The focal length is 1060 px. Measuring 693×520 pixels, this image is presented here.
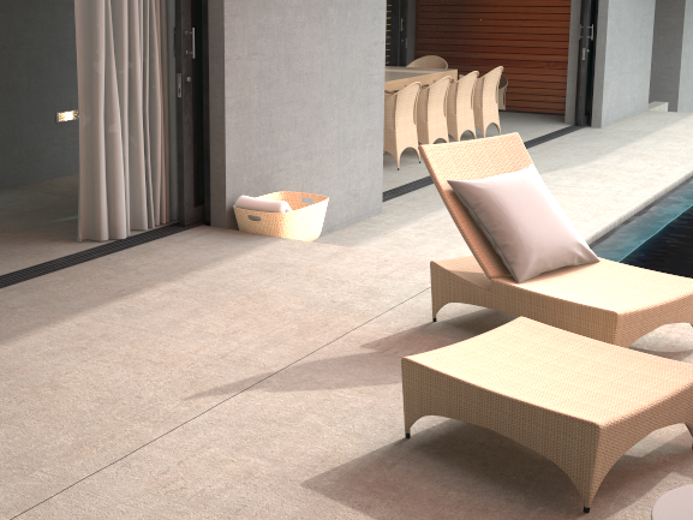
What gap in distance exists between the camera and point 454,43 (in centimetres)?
1940

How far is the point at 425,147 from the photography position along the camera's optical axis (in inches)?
196

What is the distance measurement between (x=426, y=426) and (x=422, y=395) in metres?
0.24

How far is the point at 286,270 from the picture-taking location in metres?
5.90

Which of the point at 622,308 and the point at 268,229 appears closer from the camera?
the point at 622,308

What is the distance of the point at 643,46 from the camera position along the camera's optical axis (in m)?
15.2

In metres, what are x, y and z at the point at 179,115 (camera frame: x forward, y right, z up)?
(6.63, -1.06, 0.91)

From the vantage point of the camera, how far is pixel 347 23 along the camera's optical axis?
7859 mm

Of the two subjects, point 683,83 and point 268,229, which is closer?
point 268,229

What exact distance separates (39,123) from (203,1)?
2.26m

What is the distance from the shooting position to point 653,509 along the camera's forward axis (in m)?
2.54

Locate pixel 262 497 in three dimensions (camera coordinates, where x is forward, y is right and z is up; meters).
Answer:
(3.35, -0.27, -0.74)

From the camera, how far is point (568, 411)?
3.35 metres

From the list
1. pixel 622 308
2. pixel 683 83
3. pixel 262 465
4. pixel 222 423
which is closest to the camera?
pixel 262 465

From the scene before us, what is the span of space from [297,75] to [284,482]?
14.3 feet

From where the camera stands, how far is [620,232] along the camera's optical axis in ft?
27.1

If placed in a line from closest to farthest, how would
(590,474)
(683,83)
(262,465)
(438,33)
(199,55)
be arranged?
(590,474) < (262,465) < (199,55) < (683,83) < (438,33)

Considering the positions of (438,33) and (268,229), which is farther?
(438,33)

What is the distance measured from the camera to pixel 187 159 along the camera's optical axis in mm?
6721

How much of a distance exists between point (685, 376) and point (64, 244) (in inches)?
153

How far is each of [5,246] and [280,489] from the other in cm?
345

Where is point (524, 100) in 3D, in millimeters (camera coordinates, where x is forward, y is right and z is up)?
(19004, 3135, 2839)

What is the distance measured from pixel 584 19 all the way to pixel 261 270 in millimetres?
8933
